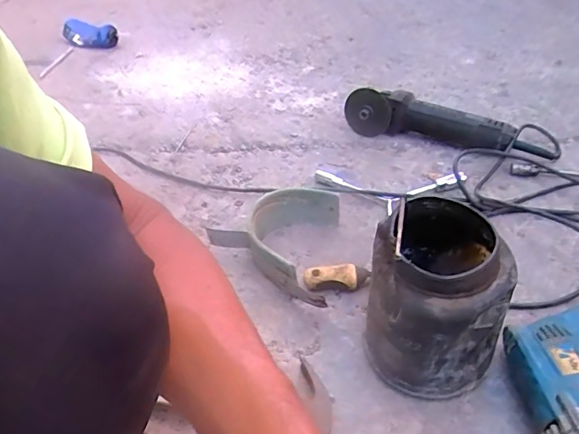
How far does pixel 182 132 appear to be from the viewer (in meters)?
1.02

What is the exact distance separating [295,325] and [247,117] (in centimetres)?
58.1

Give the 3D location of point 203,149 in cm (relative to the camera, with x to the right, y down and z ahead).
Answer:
(-16.7, -13.0, 95.1)

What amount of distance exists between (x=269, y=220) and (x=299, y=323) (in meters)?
0.20

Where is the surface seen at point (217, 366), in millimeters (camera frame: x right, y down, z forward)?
(-43, 87, 290)

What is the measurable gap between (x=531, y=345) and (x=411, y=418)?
0.14 m

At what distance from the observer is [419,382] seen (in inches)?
19.57

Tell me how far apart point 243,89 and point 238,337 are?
0.93 m

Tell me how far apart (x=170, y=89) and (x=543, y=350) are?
0.97 meters

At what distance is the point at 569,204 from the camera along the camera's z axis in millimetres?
753

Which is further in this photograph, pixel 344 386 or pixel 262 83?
pixel 262 83

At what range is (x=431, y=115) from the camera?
2.892 feet

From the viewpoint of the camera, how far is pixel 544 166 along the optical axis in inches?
32.25

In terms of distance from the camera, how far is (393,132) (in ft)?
3.11

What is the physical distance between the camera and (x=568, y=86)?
1.08m

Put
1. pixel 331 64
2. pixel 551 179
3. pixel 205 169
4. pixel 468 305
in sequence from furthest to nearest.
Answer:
1. pixel 331 64
2. pixel 205 169
3. pixel 551 179
4. pixel 468 305

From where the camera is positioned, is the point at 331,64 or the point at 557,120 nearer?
the point at 557,120

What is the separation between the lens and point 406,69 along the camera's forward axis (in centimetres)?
121.6

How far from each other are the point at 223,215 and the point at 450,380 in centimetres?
43.5

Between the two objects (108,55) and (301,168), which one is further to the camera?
(108,55)

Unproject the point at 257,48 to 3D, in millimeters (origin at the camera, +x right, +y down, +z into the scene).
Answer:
(-84, -450, 1319)

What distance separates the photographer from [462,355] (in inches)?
18.91

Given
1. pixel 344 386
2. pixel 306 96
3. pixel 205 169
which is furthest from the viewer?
pixel 306 96
